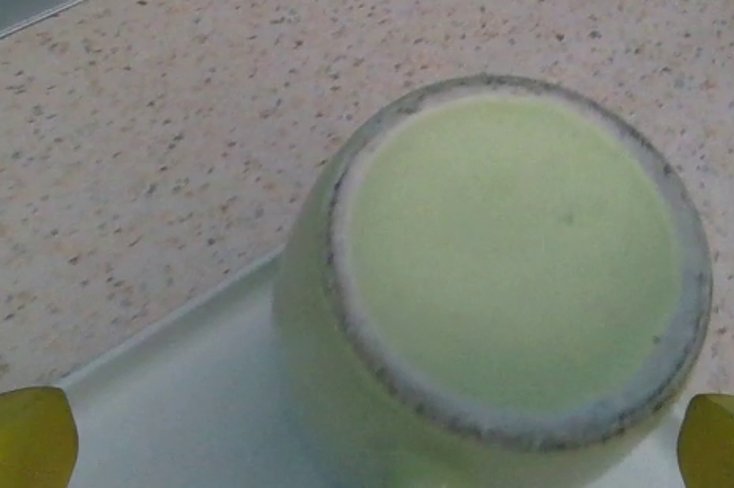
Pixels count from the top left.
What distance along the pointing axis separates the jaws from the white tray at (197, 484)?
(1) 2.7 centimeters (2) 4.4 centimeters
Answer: 2
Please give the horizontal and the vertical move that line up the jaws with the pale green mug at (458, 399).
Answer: right: 1.1 centimeters and up: 1.5 centimeters
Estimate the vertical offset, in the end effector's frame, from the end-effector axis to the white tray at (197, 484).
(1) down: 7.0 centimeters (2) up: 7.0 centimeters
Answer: 1
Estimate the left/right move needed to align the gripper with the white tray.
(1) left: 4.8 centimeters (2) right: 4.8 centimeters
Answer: 1
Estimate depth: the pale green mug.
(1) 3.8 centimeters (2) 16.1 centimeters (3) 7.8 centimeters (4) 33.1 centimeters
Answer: 3
